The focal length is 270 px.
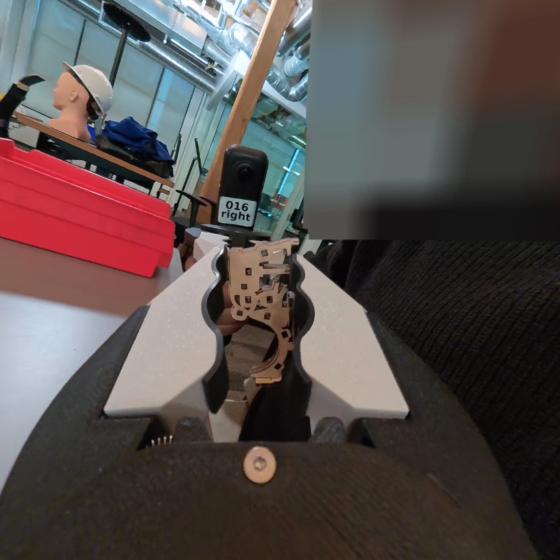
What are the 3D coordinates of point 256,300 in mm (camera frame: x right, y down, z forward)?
(-14, 11, 148)

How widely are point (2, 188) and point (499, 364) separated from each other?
0.515 metres

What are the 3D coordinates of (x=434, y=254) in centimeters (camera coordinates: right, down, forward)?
(13.1, -2.2, 24.4)

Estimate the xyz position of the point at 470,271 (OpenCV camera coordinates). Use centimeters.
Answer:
(14.0, -0.7, 21.1)

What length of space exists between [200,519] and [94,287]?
0.365 m

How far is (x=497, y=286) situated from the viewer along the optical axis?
0.192 meters

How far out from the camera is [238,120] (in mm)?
2622

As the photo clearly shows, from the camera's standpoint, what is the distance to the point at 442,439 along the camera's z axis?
2.38 inches

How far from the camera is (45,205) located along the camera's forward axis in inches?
13.18

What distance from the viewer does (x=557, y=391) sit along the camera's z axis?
0.147 meters

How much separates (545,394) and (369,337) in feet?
0.440

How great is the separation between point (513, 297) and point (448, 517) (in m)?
0.179

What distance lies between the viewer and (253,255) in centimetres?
14.4

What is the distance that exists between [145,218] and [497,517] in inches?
16.82

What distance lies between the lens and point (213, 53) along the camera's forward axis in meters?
4.275

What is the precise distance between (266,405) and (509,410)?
18.3cm

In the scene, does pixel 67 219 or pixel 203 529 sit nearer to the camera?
pixel 203 529

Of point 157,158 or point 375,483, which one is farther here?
point 157,158

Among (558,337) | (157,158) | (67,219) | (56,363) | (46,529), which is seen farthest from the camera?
(157,158)

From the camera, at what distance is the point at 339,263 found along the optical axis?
0.384 meters

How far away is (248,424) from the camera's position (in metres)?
0.253

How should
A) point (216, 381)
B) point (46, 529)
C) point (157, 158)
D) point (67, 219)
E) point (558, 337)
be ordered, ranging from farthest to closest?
1. point (157, 158)
2. point (67, 219)
3. point (558, 337)
4. point (216, 381)
5. point (46, 529)

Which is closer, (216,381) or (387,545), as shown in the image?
(387,545)
